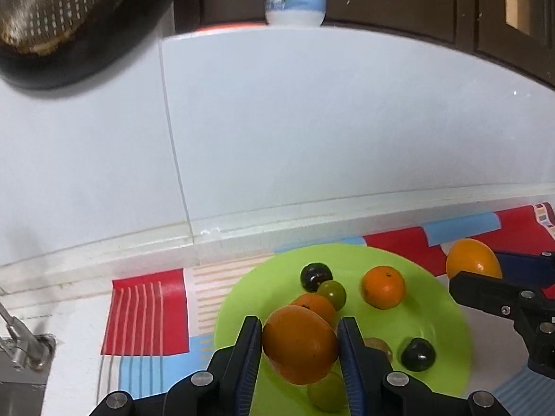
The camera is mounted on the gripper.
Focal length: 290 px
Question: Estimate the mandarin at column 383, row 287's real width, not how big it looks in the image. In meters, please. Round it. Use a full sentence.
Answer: Measured across, the mandarin at column 383, row 287 comes to 0.04 m.

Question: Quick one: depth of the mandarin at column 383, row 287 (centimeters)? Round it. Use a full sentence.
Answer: From the lens, the mandarin at column 383, row 287 is about 25 cm away.

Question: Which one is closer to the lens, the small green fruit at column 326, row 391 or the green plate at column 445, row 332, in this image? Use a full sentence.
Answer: Between the small green fruit at column 326, row 391 and the green plate at column 445, row 332, the one that comes first in depth is the small green fruit.

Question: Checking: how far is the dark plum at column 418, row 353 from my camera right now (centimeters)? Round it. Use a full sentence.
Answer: The depth of the dark plum at column 418, row 353 is 20 cm.

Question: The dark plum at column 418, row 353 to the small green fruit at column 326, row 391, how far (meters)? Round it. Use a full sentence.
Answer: The Euclidean distance from the dark plum at column 418, row 353 to the small green fruit at column 326, row 391 measures 0.08 m.

